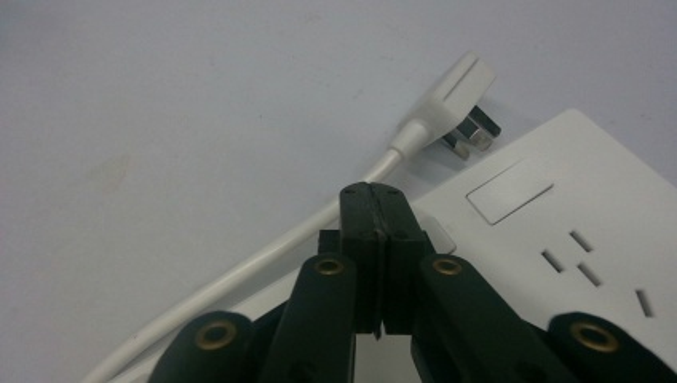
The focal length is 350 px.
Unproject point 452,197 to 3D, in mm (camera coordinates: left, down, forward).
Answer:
(-41, 2, 124)

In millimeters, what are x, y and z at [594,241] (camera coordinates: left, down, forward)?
(-85, 17, 113)

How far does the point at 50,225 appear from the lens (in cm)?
16.2

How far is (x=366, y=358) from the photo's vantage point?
0.085 meters

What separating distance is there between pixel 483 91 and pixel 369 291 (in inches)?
3.95

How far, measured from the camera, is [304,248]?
0.485 feet

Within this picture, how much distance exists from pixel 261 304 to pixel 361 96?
0.124 meters

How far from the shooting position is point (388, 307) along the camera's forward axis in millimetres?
76

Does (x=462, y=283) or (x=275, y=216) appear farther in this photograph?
(x=275, y=216)

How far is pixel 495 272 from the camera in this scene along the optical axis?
0.111 metres

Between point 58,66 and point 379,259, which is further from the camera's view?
point 58,66

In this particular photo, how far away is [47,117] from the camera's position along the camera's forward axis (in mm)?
193

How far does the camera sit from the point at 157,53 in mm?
210

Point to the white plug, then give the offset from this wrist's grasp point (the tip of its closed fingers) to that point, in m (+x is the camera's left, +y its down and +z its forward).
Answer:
(451,99), offset (-0.035, -0.042, 0.021)

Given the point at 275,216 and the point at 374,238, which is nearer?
the point at 374,238

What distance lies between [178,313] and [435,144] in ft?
0.434

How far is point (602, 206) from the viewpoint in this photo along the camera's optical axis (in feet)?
0.389

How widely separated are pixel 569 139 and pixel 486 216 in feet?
0.158
